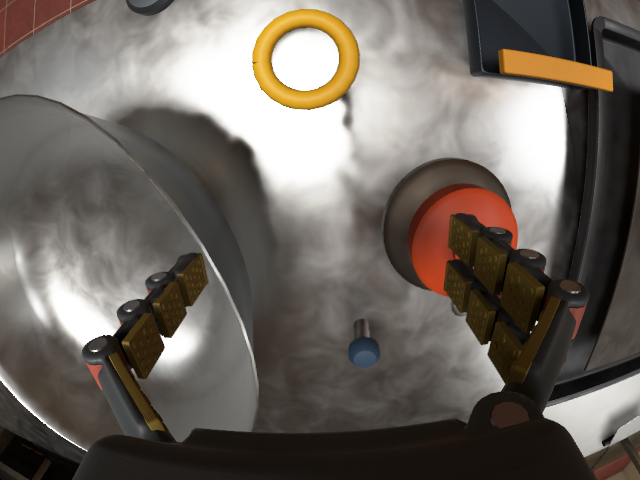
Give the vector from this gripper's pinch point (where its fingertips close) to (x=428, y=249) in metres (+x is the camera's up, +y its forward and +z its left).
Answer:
(0.003, 0.113, -0.094)

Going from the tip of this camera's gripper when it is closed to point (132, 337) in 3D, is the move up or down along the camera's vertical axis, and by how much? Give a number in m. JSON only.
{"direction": "down", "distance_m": 0.023}

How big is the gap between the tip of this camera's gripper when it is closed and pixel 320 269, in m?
0.197

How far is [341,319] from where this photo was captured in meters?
0.387

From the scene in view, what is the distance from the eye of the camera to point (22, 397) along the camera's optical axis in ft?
0.948

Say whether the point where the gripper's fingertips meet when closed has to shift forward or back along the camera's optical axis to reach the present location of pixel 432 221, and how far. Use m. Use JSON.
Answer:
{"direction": "forward", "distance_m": 0.105}

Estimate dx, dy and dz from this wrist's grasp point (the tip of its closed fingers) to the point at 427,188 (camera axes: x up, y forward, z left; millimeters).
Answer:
(62, 139, -102)

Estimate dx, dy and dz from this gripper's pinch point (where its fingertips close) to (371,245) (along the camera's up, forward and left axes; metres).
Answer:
(0.005, 0.183, -0.053)

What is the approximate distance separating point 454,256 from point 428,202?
0.177ft

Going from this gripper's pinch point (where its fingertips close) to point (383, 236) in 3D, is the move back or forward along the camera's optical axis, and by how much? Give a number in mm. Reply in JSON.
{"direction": "forward", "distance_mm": 166}

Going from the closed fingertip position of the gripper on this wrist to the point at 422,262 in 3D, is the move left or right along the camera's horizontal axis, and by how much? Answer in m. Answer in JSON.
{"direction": "right", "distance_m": 0.090}

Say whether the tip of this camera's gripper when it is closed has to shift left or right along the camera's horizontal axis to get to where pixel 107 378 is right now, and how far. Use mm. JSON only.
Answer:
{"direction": "left", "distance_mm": 70}

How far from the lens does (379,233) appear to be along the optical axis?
347mm

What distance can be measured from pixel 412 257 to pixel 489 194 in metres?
0.091

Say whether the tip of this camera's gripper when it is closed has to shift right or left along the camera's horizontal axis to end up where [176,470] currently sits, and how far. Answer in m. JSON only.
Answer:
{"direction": "left", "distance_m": 0.025}

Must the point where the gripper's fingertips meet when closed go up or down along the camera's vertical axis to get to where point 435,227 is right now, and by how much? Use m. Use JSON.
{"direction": "up", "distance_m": 0.022}

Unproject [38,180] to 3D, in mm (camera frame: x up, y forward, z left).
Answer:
(75, 304, 357)

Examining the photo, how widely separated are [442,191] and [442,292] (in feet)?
0.315

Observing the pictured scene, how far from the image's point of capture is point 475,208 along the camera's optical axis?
0.266m

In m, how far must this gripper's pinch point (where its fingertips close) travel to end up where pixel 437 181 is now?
0.189
